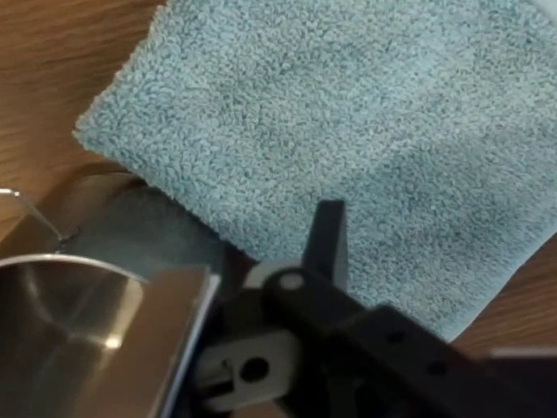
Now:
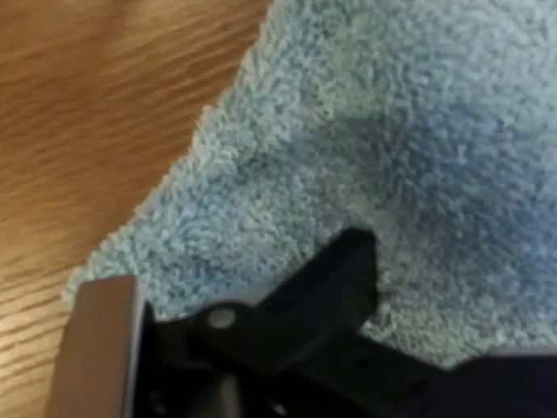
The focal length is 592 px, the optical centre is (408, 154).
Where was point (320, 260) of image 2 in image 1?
on the gripper
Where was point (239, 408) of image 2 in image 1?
on the gripper
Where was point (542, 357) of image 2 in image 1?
on the gripper
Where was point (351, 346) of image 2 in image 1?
on the gripper
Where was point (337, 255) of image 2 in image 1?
on the gripper
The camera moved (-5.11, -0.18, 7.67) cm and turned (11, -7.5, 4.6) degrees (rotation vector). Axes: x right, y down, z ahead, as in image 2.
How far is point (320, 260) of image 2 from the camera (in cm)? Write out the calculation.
In image 1: it moves with the camera, so can't triangulate
Depth by eye ≈ 12.7 cm
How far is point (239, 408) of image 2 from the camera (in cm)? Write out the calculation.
In image 1: it moves with the camera, so can't triangulate
Depth by eye ≈ 9.9 cm
